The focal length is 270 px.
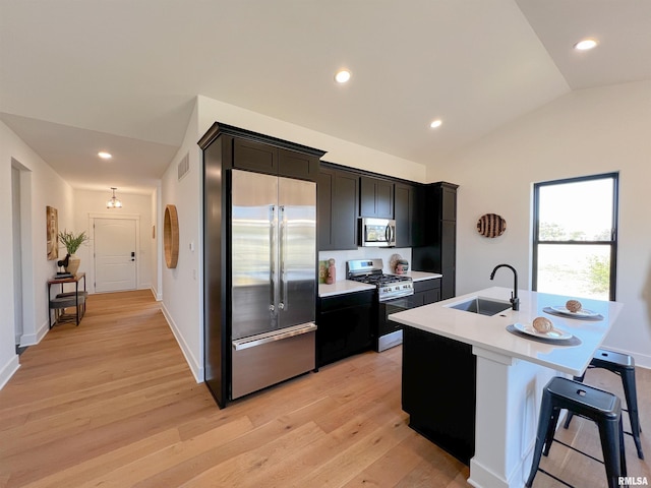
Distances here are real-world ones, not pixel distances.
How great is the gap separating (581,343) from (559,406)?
0.39 m

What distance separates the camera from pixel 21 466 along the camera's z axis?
1753 mm

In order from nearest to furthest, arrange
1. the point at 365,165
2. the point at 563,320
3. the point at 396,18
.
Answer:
the point at 563,320
the point at 396,18
the point at 365,165

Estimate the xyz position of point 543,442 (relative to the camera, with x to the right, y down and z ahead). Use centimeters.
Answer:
(125, 114, 156)

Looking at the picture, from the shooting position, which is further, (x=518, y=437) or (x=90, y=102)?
(x=90, y=102)

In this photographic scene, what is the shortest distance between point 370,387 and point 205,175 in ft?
8.62

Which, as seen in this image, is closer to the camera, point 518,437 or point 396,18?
point 518,437

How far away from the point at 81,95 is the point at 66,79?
0.19 meters

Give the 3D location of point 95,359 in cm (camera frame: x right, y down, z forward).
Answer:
(-277, 139, 327)

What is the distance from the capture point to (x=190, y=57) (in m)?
2.25

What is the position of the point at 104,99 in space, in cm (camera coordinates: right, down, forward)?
(-211, -138, 260)

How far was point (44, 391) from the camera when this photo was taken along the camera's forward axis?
2.57 m

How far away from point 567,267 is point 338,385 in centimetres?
362

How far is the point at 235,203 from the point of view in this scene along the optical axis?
230 cm

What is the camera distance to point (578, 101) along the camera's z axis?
3562 mm

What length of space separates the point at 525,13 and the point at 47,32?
380 cm

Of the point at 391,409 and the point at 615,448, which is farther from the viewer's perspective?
the point at 391,409

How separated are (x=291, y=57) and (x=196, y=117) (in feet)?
3.58

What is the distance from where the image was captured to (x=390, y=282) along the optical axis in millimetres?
3631

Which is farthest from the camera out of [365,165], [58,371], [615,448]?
[365,165]

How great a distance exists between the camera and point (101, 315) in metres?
5.00

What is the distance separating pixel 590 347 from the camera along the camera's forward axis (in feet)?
4.69

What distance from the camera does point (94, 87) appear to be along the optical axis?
2445mm
